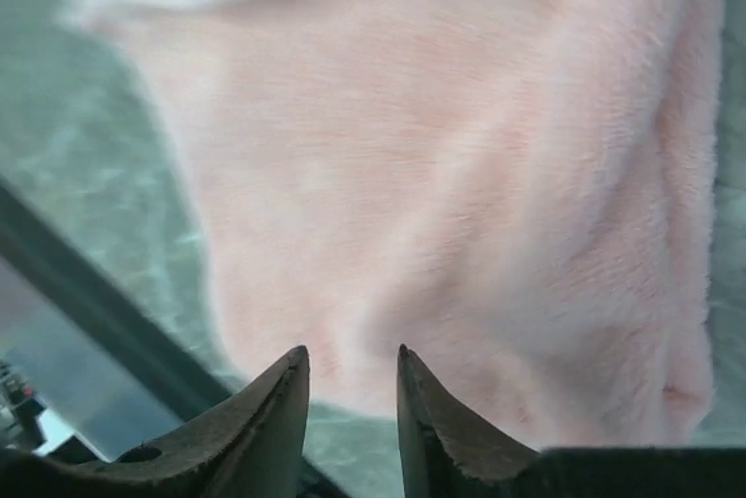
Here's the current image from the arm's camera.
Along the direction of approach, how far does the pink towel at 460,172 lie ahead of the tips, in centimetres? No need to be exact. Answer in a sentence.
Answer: Projected onto the approach axis, the distance from the fingertips to the pink towel at 460,172 comes to 5 centimetres.
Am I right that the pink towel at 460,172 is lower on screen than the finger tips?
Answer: No.
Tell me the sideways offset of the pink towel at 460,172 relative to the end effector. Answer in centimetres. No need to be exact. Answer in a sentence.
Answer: Compared with the fingertips, the pink towel at 460,172 sits off to the side by 3 centimetres right.
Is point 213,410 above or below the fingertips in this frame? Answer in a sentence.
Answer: In the frame, point 213,410 is below the fingertips.
